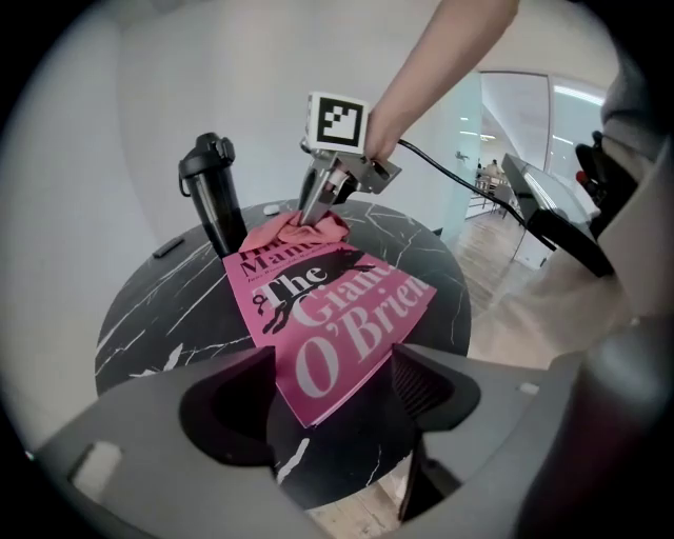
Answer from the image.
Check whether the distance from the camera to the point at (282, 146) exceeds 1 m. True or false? false
